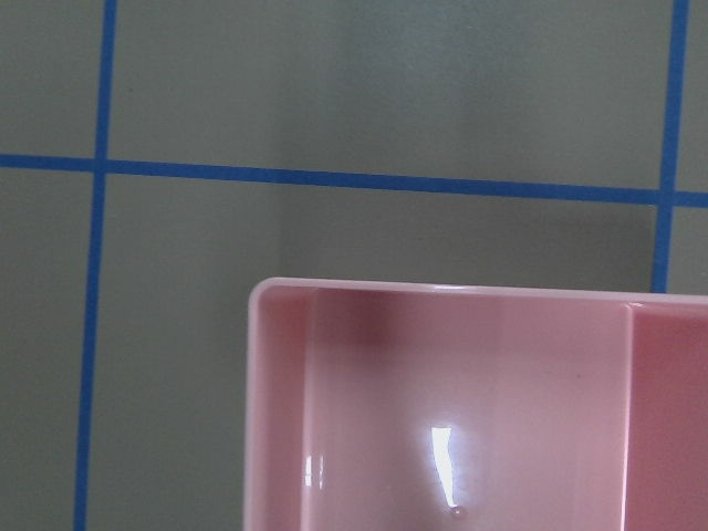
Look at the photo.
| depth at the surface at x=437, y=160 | 36 centimetres |
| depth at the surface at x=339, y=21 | 36 centimetres |
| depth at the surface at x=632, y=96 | 34 centimetres |
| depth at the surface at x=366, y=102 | 36 centimetres |
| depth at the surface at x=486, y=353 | 35 centimetres |
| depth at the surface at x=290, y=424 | 33 centimetres |
